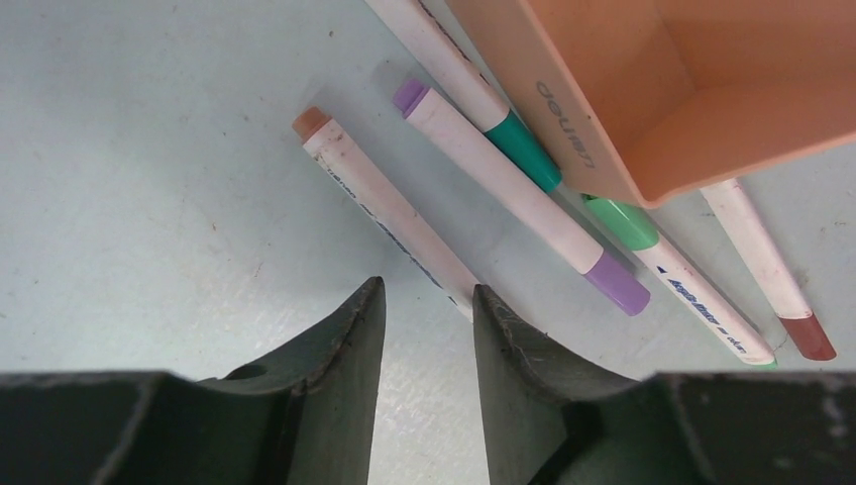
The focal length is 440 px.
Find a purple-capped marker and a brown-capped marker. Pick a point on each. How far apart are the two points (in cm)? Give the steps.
Purple-capped marker: at (515, 197), depth ≈ 14.6 cm
Brown-capped marker: at (384, 217), depth ≈ 14.0 cm
Gap across the image ≈ 4.4 cm
Depth gap = 14.6 - 14.0 = 0.6 cm
Total distance = √(gap across the image² + depth gap²) = √(4.4² + 0.6²) = 4.4 cm
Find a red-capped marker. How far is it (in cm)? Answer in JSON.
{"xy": [767, 273], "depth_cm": 18.0}
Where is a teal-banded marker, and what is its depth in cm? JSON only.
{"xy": [474, 86], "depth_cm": 13.5}
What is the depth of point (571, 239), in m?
0.155
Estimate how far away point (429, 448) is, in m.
0.177
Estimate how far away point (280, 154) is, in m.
0.139
